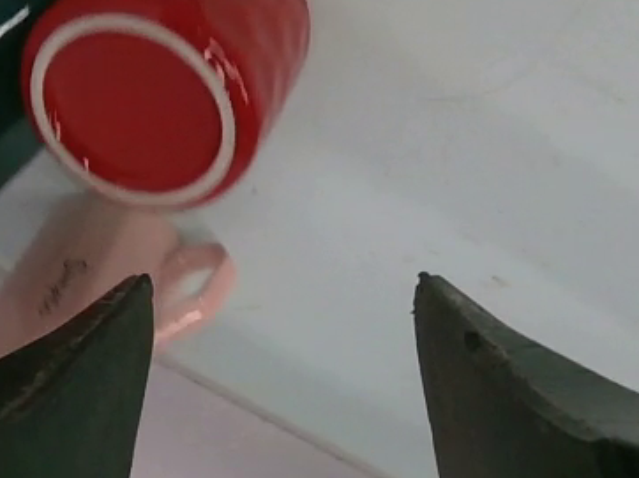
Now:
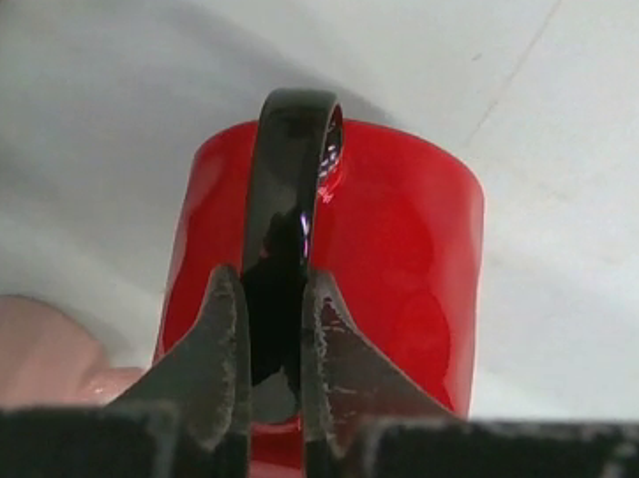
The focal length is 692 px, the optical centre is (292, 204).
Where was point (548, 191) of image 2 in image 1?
[609, 96]
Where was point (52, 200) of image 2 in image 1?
hidden
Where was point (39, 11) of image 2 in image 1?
out of view
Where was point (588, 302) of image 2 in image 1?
[632, 199]
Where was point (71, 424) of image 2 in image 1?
on the gripper
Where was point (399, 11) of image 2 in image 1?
out of view
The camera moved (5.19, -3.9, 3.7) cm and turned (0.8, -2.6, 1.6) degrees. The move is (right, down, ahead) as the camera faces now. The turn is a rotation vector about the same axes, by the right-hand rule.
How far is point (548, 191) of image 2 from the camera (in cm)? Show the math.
Same point in image 1: (609, 96)
Lens distortion: small
Without the rotation = (609, 96) rotated by (-0.8, 2.6, -1.6) degrees = (644, 94)
Parallax in y = 94 − 191 = -97 px
Pixels from centre = 94 − 204 = -110 px
Depth = (focal length × move down − pixels from centre × move ahead) ÷ parallax = (692 × (-3.9) − (-110) × 3.7) ÷ (-97) = (-2698.8 − (-407)) ÷ (-97) = -2291.8 ÷ (-97) = 23.6 cm
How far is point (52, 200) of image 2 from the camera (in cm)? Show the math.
Same point in image 1: hidden, so can't triangulate
Estimated depth ≈ 28.3 cm
